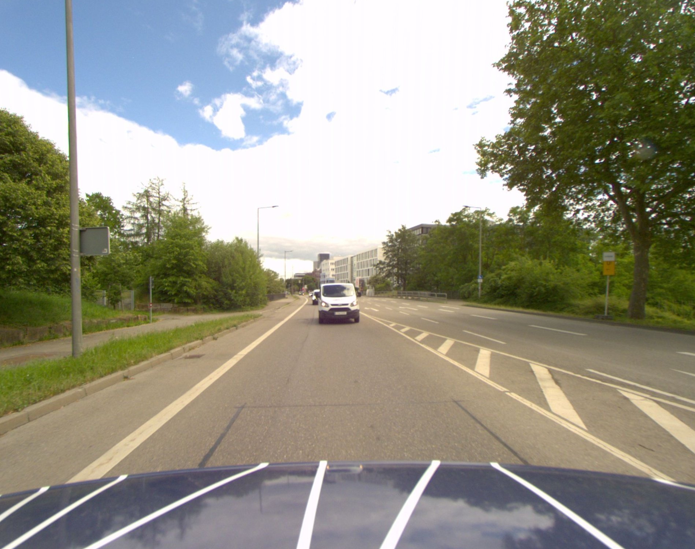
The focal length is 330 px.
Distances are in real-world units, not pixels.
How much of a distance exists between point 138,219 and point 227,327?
109 ft

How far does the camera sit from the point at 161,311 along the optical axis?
86.5 ft

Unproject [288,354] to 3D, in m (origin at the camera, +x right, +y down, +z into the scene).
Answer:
(-1.61, 2.16, 8.70)

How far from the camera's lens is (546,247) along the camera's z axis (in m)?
37.6

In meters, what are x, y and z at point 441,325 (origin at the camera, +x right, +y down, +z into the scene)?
(4.22, 2.37, 15.45)

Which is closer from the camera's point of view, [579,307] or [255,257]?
[579,307]

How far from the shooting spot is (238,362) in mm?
7722

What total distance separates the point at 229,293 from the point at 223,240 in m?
5.87

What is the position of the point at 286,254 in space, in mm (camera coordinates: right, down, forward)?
(-13350, -4204, 71279)

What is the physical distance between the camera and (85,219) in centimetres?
1368

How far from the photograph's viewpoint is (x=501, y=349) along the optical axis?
363 inches

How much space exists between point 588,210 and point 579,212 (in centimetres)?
105

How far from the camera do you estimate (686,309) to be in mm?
35052

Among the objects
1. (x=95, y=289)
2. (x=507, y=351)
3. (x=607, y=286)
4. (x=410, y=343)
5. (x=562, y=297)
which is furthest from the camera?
(x=607, y=286)

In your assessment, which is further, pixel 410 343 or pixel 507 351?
pixel 410 343

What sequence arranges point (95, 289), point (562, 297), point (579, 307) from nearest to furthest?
1. point (95, 289)
2. point (579, 307)
3. point (562, 297)

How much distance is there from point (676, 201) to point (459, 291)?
23.1 m

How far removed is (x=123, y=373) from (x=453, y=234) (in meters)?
41.7

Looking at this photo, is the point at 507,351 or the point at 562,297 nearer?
the point at 507,351

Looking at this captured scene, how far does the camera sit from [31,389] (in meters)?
4.72

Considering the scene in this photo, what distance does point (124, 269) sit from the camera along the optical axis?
62.8 ft

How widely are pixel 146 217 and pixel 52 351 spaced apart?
108ft

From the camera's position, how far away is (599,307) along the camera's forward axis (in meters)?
23.1
